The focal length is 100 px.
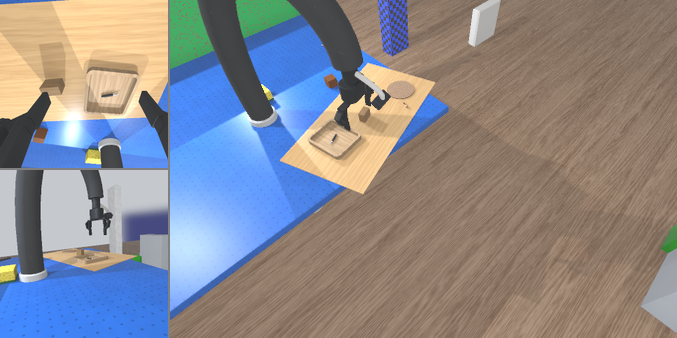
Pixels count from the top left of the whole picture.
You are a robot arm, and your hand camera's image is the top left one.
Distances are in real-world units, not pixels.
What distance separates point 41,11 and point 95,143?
17.73 inches

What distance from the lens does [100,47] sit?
7.38 inches

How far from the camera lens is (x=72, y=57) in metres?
0.204

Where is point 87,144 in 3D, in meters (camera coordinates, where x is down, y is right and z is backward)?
(0.253, 0.021, -0.419)

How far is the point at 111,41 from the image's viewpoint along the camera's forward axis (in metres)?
0.179

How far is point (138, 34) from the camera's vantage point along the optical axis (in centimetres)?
16.7

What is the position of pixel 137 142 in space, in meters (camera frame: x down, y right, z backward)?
(0.237, 0.222, -0.387)

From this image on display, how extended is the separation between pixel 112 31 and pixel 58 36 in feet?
0.307

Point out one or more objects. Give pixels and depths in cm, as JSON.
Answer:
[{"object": "cube", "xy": [40, 135], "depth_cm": 34.2}, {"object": "block", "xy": [53, 86], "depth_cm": 21.0}, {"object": "sponge", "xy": [93, 156], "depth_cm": 41.1}, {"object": "tray", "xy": [109, 87], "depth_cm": 23.5}]

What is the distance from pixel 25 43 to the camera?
198 millimetres

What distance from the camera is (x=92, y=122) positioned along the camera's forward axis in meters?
0.327

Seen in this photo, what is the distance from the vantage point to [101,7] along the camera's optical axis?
15.3cm

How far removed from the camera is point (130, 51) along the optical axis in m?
0.186
